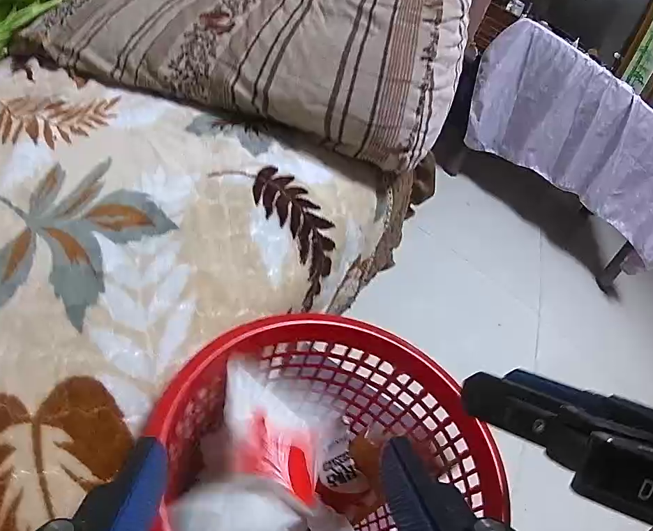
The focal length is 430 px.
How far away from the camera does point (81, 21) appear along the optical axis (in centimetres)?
45.1

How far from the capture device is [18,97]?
36.5cm

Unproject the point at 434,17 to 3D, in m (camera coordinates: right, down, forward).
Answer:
(0.122, -0.271, 0.399)

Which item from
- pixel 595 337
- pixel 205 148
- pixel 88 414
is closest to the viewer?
pixel 88 414

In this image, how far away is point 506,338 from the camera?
112.4 cm

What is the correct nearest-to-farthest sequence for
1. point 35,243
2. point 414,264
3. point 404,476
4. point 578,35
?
point 404,476, point 35,243, point 414,264, point 578,35

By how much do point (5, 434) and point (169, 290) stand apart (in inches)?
5.29

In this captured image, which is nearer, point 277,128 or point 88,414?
point 88,414

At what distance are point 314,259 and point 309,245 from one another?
0.013 meters

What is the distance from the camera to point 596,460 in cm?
9.0

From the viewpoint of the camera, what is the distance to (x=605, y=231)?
2234 mm

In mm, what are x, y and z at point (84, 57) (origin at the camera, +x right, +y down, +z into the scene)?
(-295, -283, 439)

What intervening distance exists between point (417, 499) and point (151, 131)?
0.401 meters

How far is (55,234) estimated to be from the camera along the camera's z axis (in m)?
0.248

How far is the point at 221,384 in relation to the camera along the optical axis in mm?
223

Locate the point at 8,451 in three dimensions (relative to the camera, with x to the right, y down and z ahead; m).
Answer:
(-0.150, 0.084, 0.146)

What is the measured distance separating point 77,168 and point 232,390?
0.234 metres

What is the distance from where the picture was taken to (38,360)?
18.5 cm

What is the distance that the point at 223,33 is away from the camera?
17.03 inches

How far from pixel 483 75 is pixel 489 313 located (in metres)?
1.209

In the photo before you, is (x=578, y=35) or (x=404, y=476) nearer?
(x=404, y=476)

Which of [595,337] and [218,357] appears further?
[595,337]
